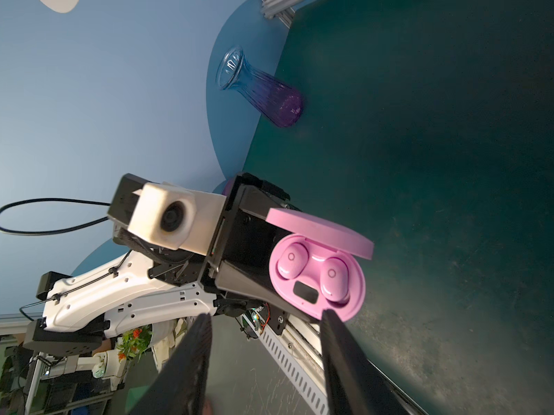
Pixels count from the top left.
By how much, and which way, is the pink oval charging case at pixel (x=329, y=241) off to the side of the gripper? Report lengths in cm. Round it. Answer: right: 3 centimetres
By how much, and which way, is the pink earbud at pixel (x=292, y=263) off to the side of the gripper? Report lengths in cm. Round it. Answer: right: 2 centimetres
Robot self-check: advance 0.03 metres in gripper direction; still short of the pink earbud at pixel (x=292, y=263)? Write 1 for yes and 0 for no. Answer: 1
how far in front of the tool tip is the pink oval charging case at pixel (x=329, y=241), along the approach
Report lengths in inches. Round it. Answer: 1 inch
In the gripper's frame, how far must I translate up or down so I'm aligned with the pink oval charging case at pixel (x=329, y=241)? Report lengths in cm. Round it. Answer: up: 2 centimetres
